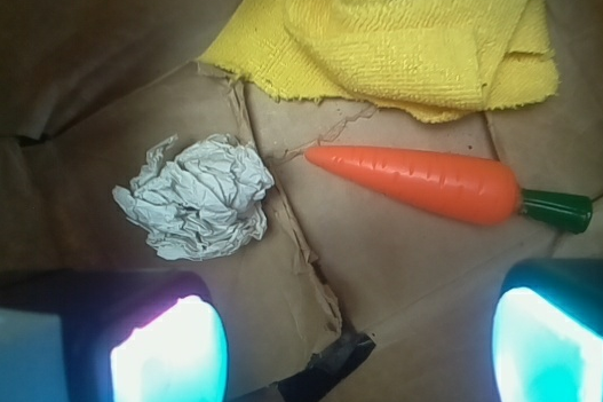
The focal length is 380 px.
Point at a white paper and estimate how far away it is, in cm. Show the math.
Pixel: (198, 194)
Opposite edges: (148, 232), (260, 157)
Apparent span = sqrt((260 - 148)^2 + (232 - 157)^2) = 135 px
True span ≈ 5.7 cm
Distance = focal length * true span / apparent span = 380 * 5.7 / 135 = 16.0 cm
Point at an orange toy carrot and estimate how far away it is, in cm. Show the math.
Pixel: (427, 182)
Opposite edges: (322, 167), (590, 207)
Apparent span = sqrt((590 - 322)^2 + (207 - 167)^2) = 271 px
True span ≈ 12.4 cm
Distance = focal length * true span / apparent span = 380 * 12.4 / 271 = 17.4 cm
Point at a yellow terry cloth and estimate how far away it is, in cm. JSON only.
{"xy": [398, 48], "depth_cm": 15.3}
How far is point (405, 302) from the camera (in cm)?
18.6
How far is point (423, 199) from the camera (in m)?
0.176
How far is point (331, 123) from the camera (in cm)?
19.1
